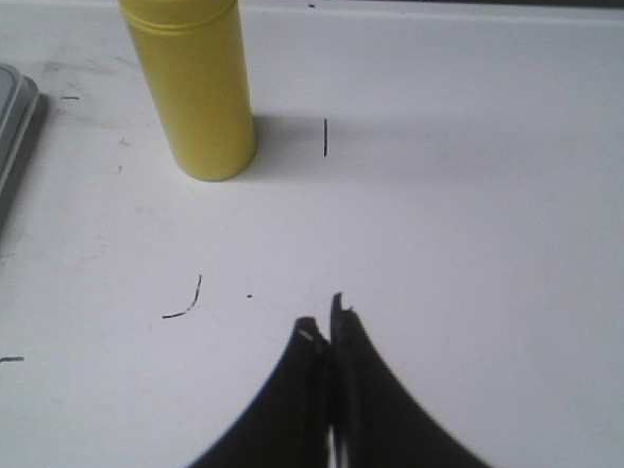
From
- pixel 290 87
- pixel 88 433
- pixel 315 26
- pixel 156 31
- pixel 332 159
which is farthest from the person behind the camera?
pixel 315 26

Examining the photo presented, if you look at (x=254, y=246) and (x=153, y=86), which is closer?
(x=153, y=86)

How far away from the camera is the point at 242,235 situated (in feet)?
1.212

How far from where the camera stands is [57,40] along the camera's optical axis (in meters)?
0.452

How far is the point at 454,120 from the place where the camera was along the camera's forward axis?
42.3 centimetres

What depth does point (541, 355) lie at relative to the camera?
1.087 feet

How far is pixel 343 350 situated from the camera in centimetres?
9.5

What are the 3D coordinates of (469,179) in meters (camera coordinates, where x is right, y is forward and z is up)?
(0.120, 0.396, 0.042)

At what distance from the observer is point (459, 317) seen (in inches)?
13.52

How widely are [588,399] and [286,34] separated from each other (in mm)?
367

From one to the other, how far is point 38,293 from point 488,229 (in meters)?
0.308

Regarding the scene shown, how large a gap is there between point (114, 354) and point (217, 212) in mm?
115

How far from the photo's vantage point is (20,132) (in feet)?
1.244

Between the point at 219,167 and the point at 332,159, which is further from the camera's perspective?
the point at 332,159

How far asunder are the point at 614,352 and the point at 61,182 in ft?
1.291

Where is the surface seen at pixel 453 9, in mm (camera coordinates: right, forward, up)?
(133, 484, 211)

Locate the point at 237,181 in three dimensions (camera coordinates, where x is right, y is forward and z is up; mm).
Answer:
(-56, 391, 39)

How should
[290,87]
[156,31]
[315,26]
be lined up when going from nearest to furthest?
[156,31] → [290,87] → [315,26]

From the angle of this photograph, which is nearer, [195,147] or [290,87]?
[195,147]

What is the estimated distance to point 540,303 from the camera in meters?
0.348

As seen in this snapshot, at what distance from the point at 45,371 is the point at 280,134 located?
229 millimetres

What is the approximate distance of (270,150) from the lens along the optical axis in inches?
15.95

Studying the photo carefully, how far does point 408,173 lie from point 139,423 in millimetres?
249
